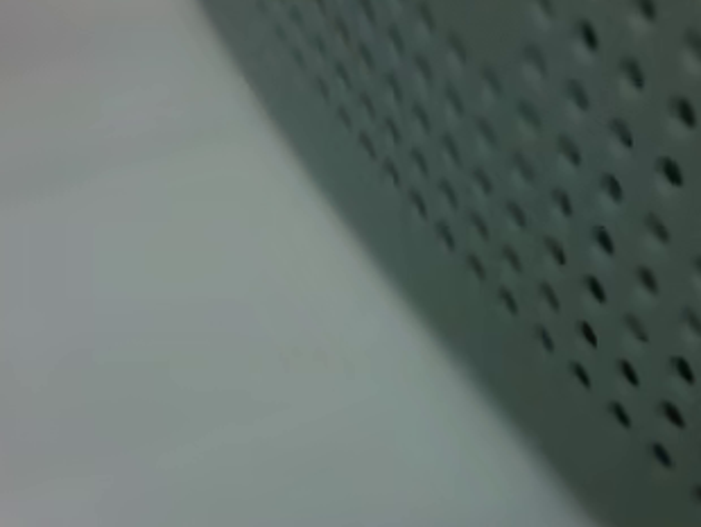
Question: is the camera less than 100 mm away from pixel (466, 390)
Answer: no

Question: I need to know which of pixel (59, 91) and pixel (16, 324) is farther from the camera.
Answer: pixel (59, 91)

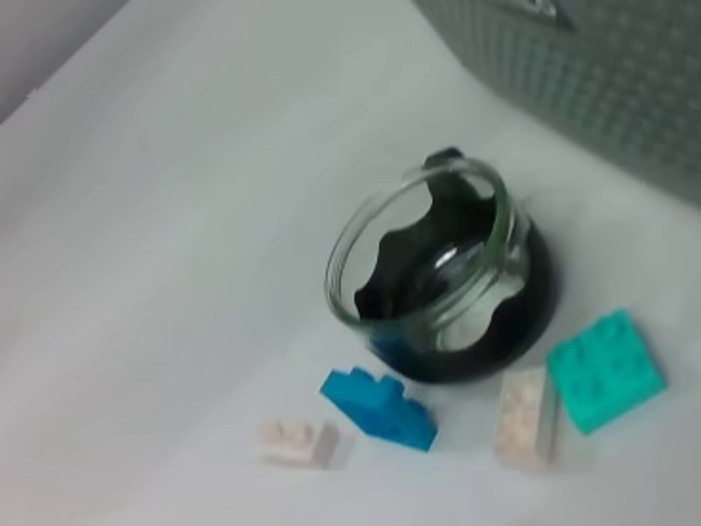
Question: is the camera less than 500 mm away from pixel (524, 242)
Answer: yes

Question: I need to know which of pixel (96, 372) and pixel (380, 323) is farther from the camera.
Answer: pixel (96, 372)

